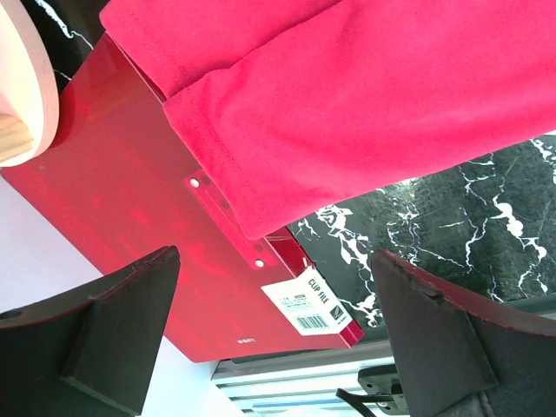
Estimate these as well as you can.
Give me the side offset to the white label at column 312, row 301, measured from the fingertips.
Answer:
right 3.0 centimetres
